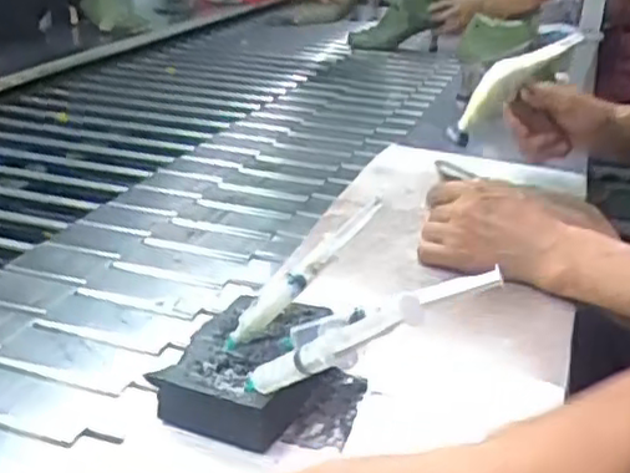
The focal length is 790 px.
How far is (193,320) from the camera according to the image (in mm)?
717

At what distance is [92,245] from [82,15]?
4.002ft

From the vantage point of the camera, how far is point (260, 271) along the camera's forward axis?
0.849 meters

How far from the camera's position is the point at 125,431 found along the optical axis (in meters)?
0.566

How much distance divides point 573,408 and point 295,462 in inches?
8.05

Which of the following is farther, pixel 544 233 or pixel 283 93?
pixel 283 93

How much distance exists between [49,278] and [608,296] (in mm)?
521

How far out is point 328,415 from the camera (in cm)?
50.7

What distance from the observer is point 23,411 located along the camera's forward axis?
0.593 meters

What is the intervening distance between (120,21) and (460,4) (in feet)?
2.658

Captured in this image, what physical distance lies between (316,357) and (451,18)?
1623 millimetres

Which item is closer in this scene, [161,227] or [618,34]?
[161,227]

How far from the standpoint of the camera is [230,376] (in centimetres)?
49.5

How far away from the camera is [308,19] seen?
5.616 ft

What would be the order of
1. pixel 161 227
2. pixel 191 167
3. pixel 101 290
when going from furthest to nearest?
pixel 191 167
pixel 161 227
pixel 101 290

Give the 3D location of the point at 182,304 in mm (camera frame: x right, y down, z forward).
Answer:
(-124, 63, 736)

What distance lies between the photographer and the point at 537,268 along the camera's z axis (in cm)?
67.0

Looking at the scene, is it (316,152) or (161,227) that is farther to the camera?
(316,152)

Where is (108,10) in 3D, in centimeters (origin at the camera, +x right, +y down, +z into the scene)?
(-48.8, -53.4, 189.6)

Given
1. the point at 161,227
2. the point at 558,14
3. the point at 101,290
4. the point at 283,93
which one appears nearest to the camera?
the point at 101,290

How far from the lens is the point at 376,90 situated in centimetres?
165.6

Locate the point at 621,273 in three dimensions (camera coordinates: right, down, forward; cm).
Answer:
(24.4, 2.9, 63.5)

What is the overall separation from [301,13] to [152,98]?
0.396 m
